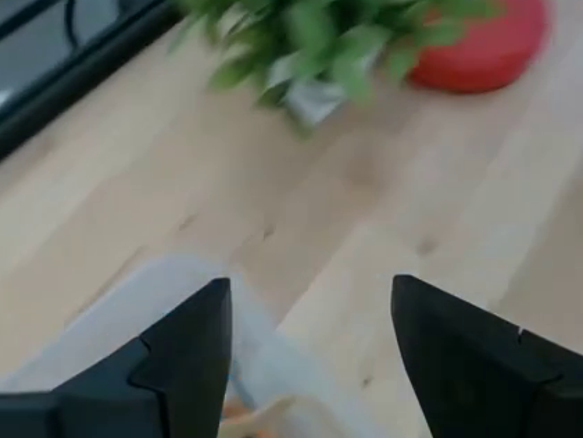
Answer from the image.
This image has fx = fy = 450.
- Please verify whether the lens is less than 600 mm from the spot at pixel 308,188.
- yep
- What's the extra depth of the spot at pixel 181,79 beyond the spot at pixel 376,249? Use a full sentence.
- From the camera, the spot at pixel 181,79 is more distant than the spot at pixel 376,249 by 46 mm.
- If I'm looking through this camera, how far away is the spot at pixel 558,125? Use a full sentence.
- The depth at the spot at pixel 558,125 is 332 mm.
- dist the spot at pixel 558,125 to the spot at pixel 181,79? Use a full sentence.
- The 3D distance between the spot at pixel 558,125 and the spot at pixel 181,79 comes to 277 mm.
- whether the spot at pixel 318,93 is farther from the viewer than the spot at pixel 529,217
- nope
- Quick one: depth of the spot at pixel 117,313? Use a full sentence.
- The spot at pixel 117,313 has a depth from the camera of 254 mm.
